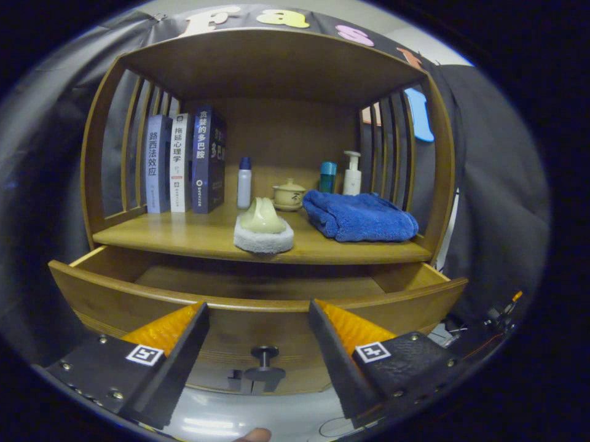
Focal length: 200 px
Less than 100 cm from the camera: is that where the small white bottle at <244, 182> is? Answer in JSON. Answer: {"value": true}
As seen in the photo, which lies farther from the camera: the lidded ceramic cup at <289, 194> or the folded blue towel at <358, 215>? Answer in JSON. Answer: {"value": "lidded ceramic cup"}
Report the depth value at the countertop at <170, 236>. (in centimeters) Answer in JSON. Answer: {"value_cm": 23.9}
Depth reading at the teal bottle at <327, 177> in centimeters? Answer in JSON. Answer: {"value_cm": 48.2}
